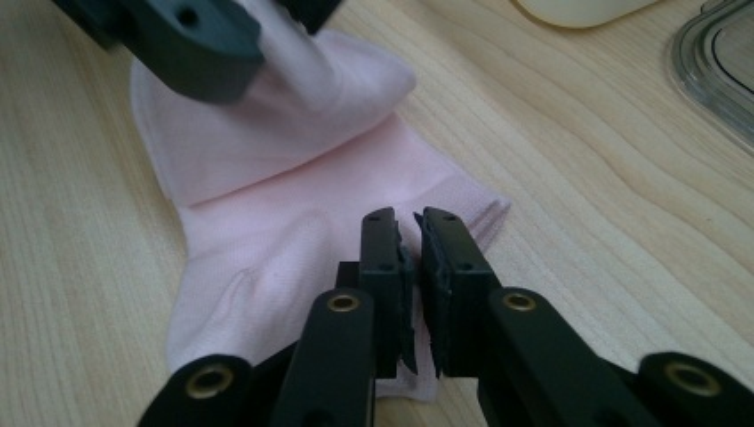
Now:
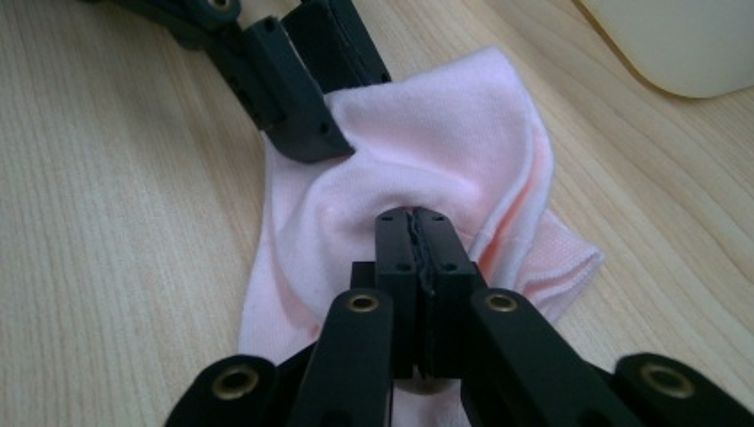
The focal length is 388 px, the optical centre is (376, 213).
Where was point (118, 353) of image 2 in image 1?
[37, 325]
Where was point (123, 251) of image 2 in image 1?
[43, 241]
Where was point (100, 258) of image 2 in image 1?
[22, 249]
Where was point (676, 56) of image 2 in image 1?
out of view
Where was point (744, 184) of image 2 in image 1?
[636, 102]
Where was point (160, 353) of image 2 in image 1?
[74, 321]
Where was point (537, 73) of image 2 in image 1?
[428, 29]
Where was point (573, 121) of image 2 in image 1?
[462, 68]
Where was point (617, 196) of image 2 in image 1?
[504, 131]
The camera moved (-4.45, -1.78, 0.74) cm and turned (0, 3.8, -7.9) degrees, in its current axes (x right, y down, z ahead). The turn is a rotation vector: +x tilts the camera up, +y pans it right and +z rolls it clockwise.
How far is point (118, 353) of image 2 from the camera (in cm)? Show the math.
In image 1: (37, 325)
Lens distortion: small
Corrected for the turn = (37, 325) rotated by (0, -3.8, 7.9) degrees = (-25, 280)
Parallax in x = -25 - 118 = -143 px
Pixels from centre = -25 - 376 = -401 px
Depth = (focal length * move right - pixels from centre * move ahead) / parallax = (388 * (-4.45) - (-401) * 0.74) / (-143) = (-1726.6 - (-296.74)) / (-143) = -1429.86 / (-143) = 10.0 cm
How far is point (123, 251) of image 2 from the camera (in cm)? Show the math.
In image 1: (43, 241)
Lens distortion: small
Corrected for the turn = (43, 241) rotated by (0, -3.8, 7.9) degrees = (-5, 192)
Parallax in x = -5 - 123 = -128 px
Pixels from centre = -5 - 376 = -381 px
Depth = (focal length * move right - pixels from centre * move ahead) / parallax = (388 * (-4.45) - (-381) * 0.74) / (-128) = (-1726.6 - (-281.94)) / (-128) = -1444.66 / (-128) = 11.3 cm
